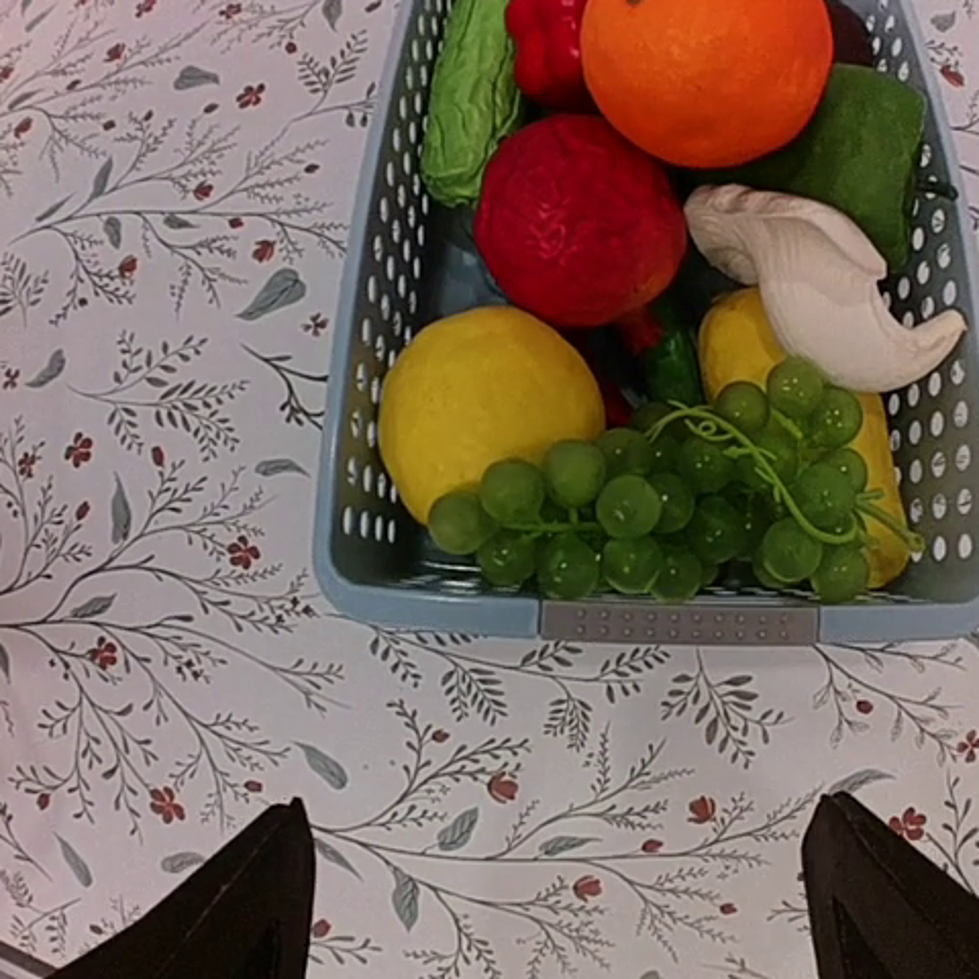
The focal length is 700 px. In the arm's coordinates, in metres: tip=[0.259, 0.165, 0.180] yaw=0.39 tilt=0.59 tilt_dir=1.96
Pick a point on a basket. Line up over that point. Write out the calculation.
Basket: at (413, 274)
Going straight down, the gripper lands at: (555, 686)
Gap right in the picture ≈ -0.051 m
Gap up in the picture ≈ 0.159 m
Picture right, in the arm's axes = (cos(yaw), sin(yaw)) = (cos(0.39), sin(0.39)) = (0.925, 0.380)
Picture up, in the arm's axes = (-sin(yaw), cos(yaw)) = (-0.380, 0.925)
Move = gap right × picture right + gap up × picture up = -0.051 × (0.925, 0.380) + 0.159 × (-0.380, 0.925) = (-0.108, 0.128) m
New position = tip + move = (0.259, 0.165) + (-0.108, 0.128) = (0.151, 0.293) m
Length of the move = √((-0.108)² + 0.128²) = 0.167 m
Already lined up (within 0.02 m)? 0.167 ≥ 0.02, so no
